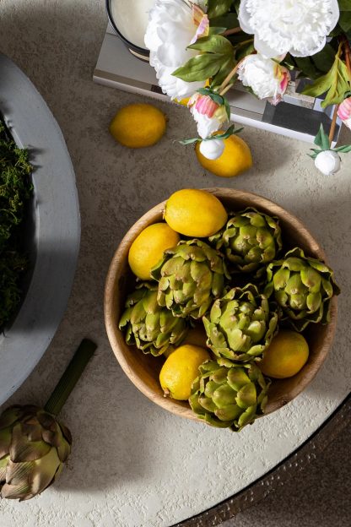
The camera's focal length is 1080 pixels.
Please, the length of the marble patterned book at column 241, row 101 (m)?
about 0.33 meters
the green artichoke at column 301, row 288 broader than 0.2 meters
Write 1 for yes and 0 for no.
0
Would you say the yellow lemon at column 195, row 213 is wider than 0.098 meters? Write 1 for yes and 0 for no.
0
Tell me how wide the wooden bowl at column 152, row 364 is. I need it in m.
about 0.29 meters
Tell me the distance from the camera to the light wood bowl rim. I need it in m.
about 1.34 meters
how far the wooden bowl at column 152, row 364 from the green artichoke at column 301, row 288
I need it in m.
about 0.24 meters
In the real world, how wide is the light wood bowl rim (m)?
about 0.29 meters
